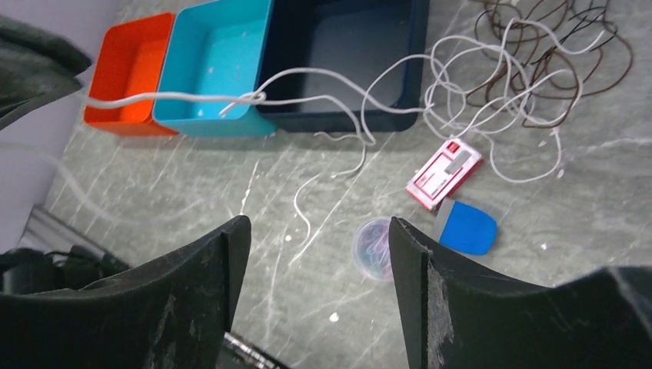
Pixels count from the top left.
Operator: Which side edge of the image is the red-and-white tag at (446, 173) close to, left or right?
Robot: Right.
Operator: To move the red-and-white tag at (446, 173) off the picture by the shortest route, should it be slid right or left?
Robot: Right.
